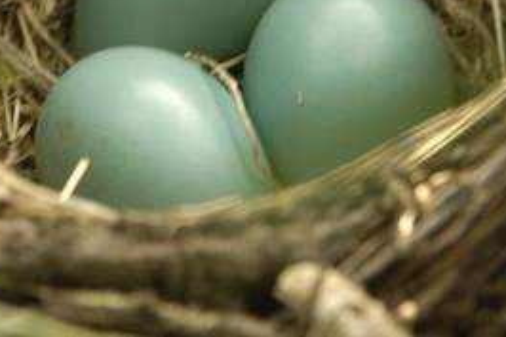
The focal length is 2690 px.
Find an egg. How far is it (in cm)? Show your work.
Location: (147, 132)
Edge pixels: (40, 111), (263, 158)
Size in pixels = sqrt((263 - 40)^2 + (158 - 111)^2) = 228 px
Physical size: about 2.6 cm
Depth = focal length * physical size / size in pixels = 2690 * 2.6 / 228 = 30.7 cm
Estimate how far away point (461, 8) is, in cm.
33.8
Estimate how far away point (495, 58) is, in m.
0.331
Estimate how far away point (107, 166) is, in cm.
30.5
